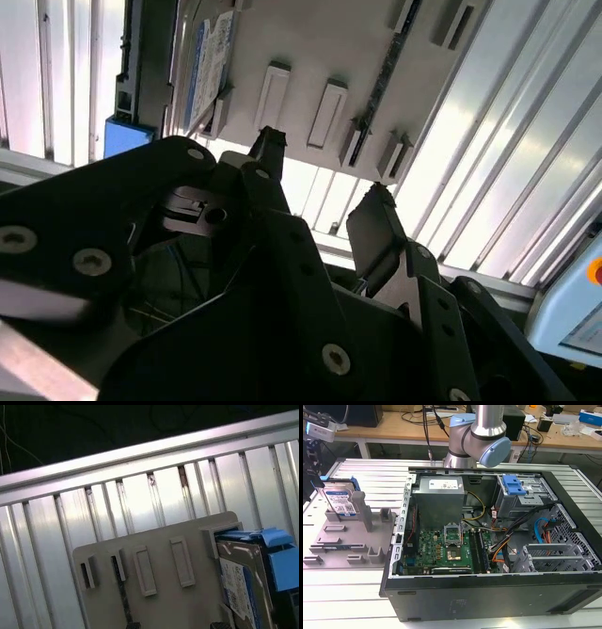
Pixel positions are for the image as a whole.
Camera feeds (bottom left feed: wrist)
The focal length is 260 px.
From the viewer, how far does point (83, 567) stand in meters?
0.304

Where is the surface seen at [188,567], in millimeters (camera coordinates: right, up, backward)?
(47, -60, -309)

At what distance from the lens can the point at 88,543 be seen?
33.0 centimetres

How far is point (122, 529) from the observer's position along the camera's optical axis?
1.084ft

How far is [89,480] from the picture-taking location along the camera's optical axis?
13.17 inches

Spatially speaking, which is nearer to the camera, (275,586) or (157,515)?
(275,586)

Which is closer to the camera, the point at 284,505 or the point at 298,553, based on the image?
the point at 298,553

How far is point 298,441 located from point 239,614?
0.236 metres

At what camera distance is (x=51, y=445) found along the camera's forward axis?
45.76 inches

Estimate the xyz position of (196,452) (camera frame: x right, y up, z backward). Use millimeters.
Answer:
(59, 81, -335)

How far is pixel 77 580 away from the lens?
0.328m

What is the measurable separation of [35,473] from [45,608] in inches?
6.61

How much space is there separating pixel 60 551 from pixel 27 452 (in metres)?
0.987

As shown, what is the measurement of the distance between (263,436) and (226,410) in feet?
2.996

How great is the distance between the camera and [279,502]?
1.088 feet

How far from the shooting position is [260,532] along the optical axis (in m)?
0.182

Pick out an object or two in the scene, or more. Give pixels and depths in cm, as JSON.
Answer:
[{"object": "fixture", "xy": [155, 570], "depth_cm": 31.9}, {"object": "disk", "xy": [247, 592], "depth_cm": 21.5}]
